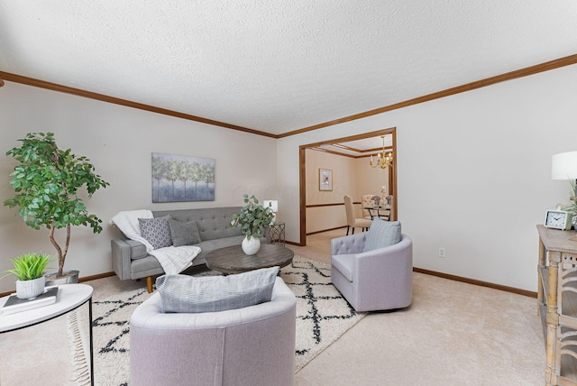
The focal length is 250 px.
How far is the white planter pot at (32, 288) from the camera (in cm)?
127.1
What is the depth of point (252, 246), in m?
2.816
